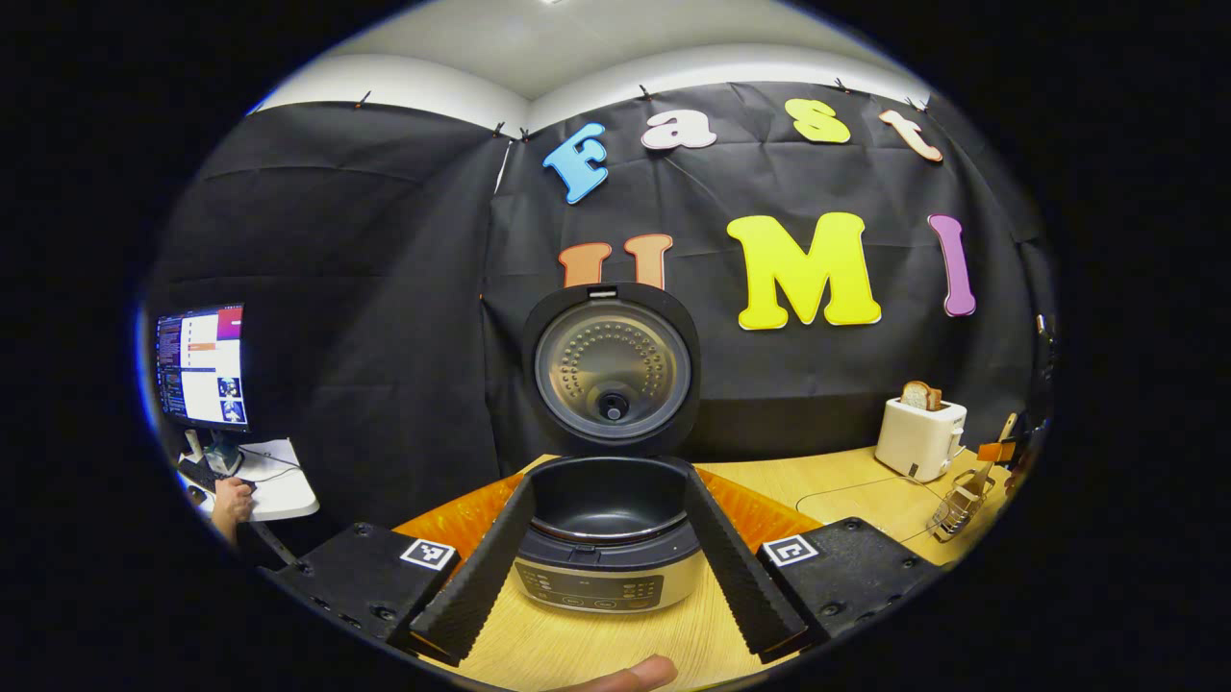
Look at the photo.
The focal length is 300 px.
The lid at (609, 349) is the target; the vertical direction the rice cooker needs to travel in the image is up.
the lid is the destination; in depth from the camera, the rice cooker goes farther
